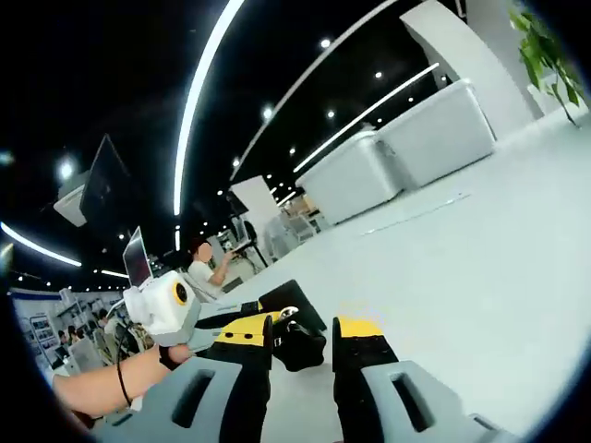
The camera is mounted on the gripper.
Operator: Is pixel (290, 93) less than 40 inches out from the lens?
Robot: no
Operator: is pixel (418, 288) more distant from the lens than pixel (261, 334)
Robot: yes
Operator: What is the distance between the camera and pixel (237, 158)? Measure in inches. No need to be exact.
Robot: 160
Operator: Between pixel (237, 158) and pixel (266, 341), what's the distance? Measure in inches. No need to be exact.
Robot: 178
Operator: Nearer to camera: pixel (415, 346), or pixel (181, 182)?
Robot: pixel (415, 346)
